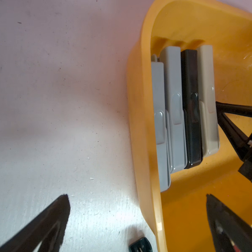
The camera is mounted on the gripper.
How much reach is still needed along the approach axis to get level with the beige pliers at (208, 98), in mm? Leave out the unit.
116
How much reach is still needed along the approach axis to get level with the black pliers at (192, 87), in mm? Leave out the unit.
108
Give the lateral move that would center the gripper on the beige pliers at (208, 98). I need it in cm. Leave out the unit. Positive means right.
+9.7
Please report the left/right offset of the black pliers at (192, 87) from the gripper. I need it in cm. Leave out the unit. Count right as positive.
+6.9
